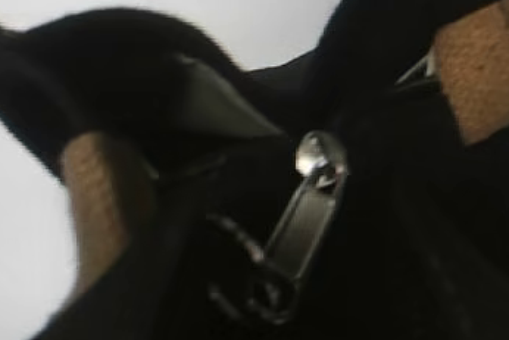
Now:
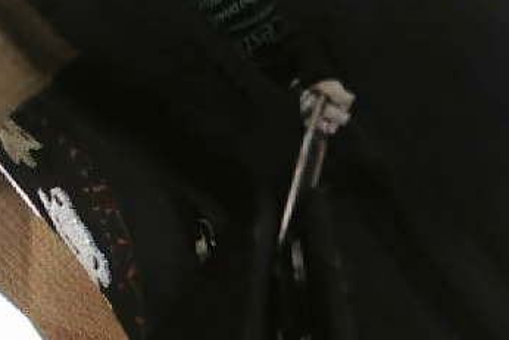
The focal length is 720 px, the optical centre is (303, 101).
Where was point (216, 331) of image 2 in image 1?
on the gripper
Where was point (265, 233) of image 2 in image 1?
on the gripper
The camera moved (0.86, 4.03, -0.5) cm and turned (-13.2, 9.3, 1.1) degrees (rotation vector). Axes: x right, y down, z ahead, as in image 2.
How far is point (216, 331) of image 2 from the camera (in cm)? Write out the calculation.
Same point in image 1: it moves with the camera, so can't triangulate
Depth by eye ≈ 7.8 cm
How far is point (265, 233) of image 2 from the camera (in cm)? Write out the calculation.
Same point in image 1: it moves with the camera, so can't triangulate
Depth by eye ≈ 10.1 cm
